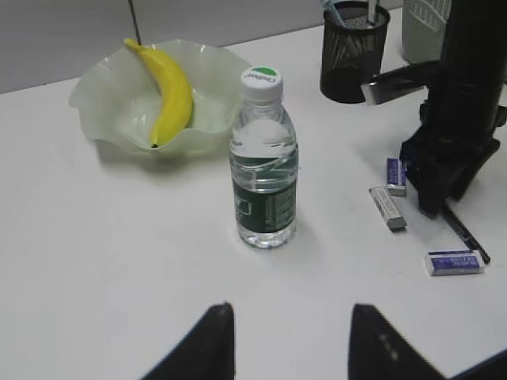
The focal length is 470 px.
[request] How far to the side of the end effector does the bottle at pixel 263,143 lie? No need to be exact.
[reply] Left 2 centimeters
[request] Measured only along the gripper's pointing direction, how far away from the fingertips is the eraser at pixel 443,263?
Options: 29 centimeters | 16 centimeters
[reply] 29 centimeters
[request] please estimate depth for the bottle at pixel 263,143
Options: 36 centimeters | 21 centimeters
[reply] 36 centimeters
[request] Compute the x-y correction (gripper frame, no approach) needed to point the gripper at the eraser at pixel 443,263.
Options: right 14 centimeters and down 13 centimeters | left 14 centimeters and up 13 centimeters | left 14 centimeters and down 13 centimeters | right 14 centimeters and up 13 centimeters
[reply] right 14 centimeters and down 13 centimeters
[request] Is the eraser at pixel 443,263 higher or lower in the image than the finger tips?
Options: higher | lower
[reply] higher
